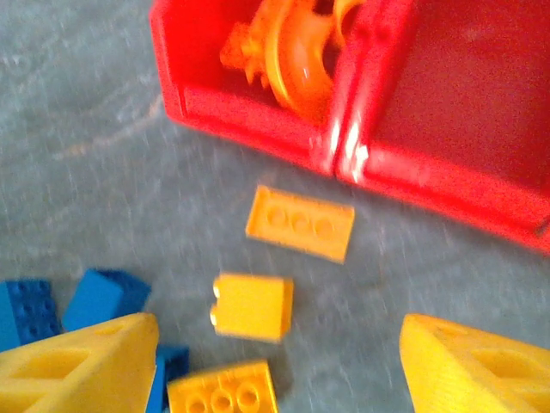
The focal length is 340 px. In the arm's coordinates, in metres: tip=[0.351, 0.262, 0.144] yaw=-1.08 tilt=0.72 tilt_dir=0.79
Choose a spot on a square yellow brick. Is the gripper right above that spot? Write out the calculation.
Square yellow brick: at (252, 306)
Spot straight below the gripper: (329, 302)
Offset right in the picture ≈ -0.040 m
Offset up in the picture ≈ -0.001 m
Picture right, in the arm's axes = (cos(yaw), sin(yaw)) = (cos(-1.08), sin(-1.08)) = (0.471, -0.882)
Picture up, in the arm's axes = (-sin(yaw), cos(yaw)) = (0.882, 0.471)
Move = offset right * picture right + offset up * picture up = -0.040 * (0.471, -0.882) + (-0.001) * (0.882, 0.471) = (-0.020, 0.035) m
Goal = tip + move = (0.351, 0.262) + (-0.020, 0.035) = (0.331, 0.297) m
Length of the move = sqrt((-0.020)^2 + 0.035^2) = 0.040 m
Lined up (within 0.02 m)? 0.040 >= 0.02, so no
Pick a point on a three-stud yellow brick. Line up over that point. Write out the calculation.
Three-stud yellow brick: at (222, 391)
Spot straight below the gripper: (329, 302)
Offset right in the picture ≈ -0.062 m
Offset up in the picture ≈ -0.050 m
Picture right, in the arm's axes = (cos(yaw), sin(yaw)) = (cos(-1.08), sin(-1.08)) = (0.471, -0.882)
Picture up, in the arm's axes = (-sin(yaw), cos(yaw)) = (0.882, 0.471)
Move = offset right * picture right + offset up * picture up = -0.062 * (0.471, -0.882) + (-0.050) * (0.882, 0.471) = (-0.073, 0.031) m
Goal = tip + move = (0.351, 0.262) + (-0.073, 0.031) = (0.278, 0.293) m
Length of the move = sqrt((-0.073)^2 + 0.031^2) = 0.079 m
Lined up before moving (within 0.02 m)? 0.079 >= 0.02, so no
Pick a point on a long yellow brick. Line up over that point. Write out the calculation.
Long yellow brick: at (299, 224)
Spot straight below the gripper: (329, 302)
Offset right in the picture ≈ -0.016 m
Offset up in the picture ≈ 0.048 m
Picture right, in the arm's axes = (cos(yaw), sin(yaw)) = (cos(-1.08), sin(-1.08)) = (0.471, -0.882)
Picture up, in the arm's axes = (-sin(yaw), cos(yaw)) = (0.882, 0.471)
Move = offset right * picture right + offset up * picture up = -0.016 * (0.471, -0.882) + 0.048 * (0.882, 0.471) = (0.035, 0.037) m
Goal = tip + move = (0.351, 0.262) + (0.035, 0.037) = (0.386, 0.299) m
Length of the move = sqrt(0.035^2 + 0.037^2) = 0.051 m
Lined up before moving (within 0.02 m)? 0.051 >= 0.02, so no
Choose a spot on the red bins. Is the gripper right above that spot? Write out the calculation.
Red bins: at (258, 111)
Spot straight below the gripper: (329, 302)
Offset right in the picture ≈ -0.033 m
Offset up in the picture ≈ 0.110 m
Picture right, in the arm's axes = (cos(yaw), sin(yaw)) = (cos(-1.08), sin(-1.08)) = (0.471, -0.882)
Picture up, in the arm's axes = (-sin(yaw), cos(yaw)) = (0.882, 0.471)
Move = offset right * picture right + offset up * picture up = -0.033 * (0.471, -0.882) + 0.110 * (0.882, 0.471) = (0.081, 0.081) m
Goal = tip + move = (0.351, 0.262) + (0.081, 0.081) = (0.432, 0.343) m
Length of the move = sqrt(0.081^2 + 0.081^2) = 0.115 m
Lined up (within 0.02 m)? 0.115 >= 0.02, so no
